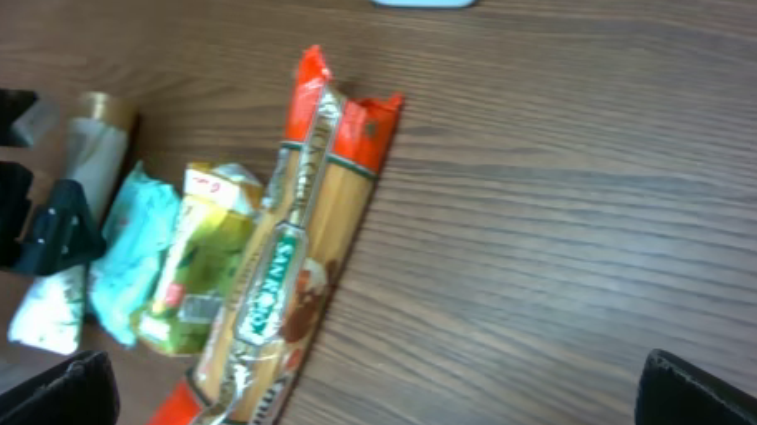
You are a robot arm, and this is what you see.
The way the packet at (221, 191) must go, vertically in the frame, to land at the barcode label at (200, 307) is down.
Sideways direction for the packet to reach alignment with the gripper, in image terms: right.
